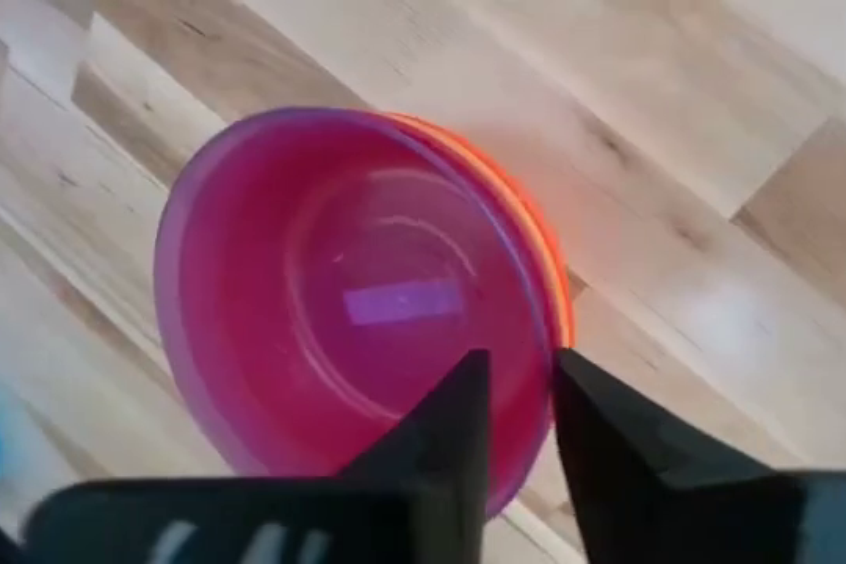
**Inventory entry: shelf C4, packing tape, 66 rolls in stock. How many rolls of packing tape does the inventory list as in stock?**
The inventory lists 66 rolls of packing tape in stock.

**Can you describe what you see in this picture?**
A stack of nested bowls, with a translucent pinkish-purple one on top and orange showing beneath, sits on a wood-patterned surface in front of a gripper's jaws.

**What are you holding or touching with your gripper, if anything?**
My jaws are on either side of the rim of the stacked bowls, but I can't tell whether they are touching it.

**how much to nudge the hand left or right for the pink bowl @ 359,298
In cm, please. No need to be exact.**
Probably 5 cm to the left.

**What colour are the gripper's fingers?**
The gripper's fingers are black.

**Would a 2 cm advance of the TCP along its approach vector fall short of the pink bowl @ 359,298? Reply YES or NO.**
YES.

